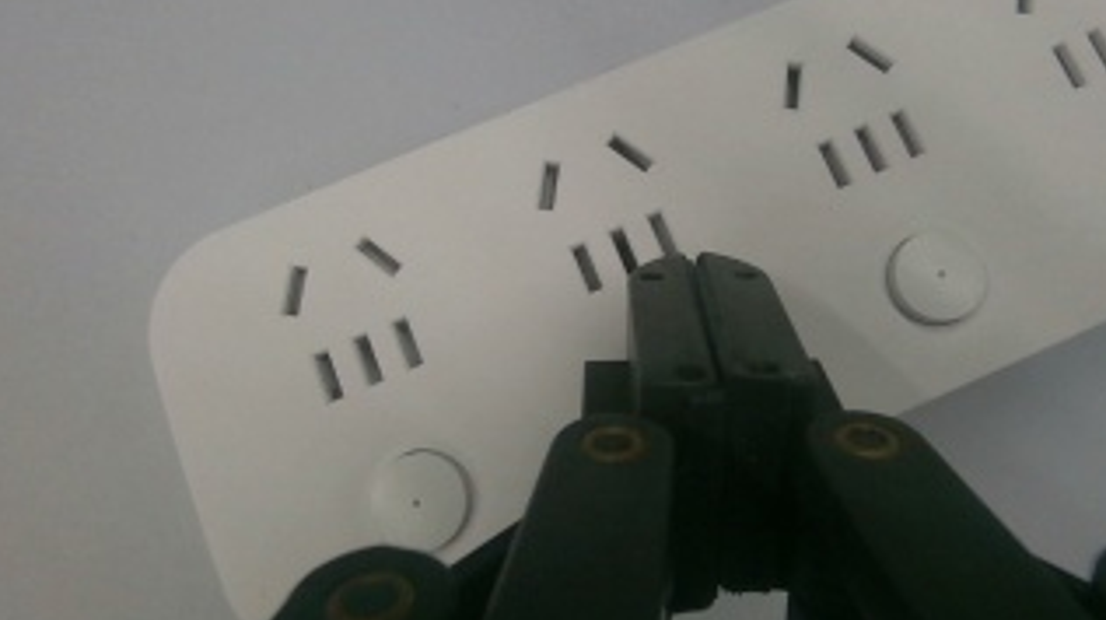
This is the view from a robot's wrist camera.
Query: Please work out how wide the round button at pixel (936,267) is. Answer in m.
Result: Approximately 0.014 m
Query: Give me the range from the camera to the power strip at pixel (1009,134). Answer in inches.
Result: Approximately 4.7 in
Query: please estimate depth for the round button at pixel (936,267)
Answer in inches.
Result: Approximately 4.6 in
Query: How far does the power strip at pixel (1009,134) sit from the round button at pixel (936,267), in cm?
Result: Approximately 2.6 cm
